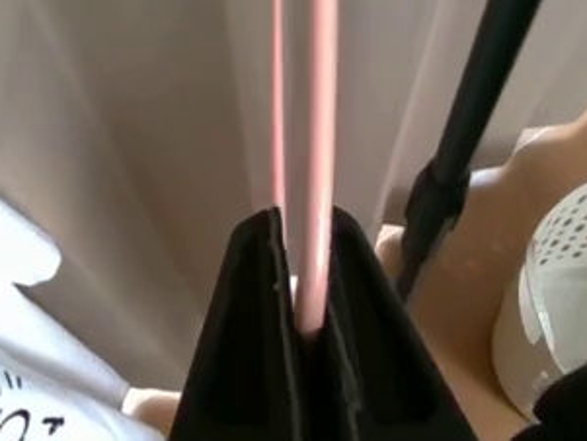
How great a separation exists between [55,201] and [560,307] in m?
0.95

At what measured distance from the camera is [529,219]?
1284 mm

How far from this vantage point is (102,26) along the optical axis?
1.513 ft

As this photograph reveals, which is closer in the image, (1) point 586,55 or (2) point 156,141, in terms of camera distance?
(2) point 156,141

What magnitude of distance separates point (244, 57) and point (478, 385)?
834 mm

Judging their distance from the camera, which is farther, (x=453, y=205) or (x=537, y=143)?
(x=537, y=143)

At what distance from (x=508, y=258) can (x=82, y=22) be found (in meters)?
0.98

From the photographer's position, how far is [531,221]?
1.28 metres

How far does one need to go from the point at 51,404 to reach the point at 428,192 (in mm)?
305

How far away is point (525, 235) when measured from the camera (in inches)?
49.89

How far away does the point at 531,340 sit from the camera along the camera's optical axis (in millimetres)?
867

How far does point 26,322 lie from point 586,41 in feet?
3.13

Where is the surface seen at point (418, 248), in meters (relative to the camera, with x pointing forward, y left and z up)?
(0.425, -0.082, -0.019)

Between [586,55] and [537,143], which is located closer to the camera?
[586,55]

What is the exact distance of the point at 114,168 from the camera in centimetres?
62.9

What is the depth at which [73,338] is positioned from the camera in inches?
24.76

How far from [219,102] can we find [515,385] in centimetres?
73.1

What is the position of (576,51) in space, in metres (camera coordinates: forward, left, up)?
(1.078, -0.456, 0.272)

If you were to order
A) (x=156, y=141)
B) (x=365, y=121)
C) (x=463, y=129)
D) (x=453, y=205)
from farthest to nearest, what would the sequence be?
(x=365, y=121)
(x=156, y=141)
(x=453, y=205)
(x=463, y=129)

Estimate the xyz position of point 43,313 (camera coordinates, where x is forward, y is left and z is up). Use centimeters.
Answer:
(55.1, 22.2, -8.2)

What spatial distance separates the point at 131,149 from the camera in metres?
0.62

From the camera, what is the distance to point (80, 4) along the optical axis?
0.44 meters

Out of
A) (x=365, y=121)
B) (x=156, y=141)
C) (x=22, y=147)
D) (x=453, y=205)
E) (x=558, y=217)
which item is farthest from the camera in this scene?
(x=558, y=217)
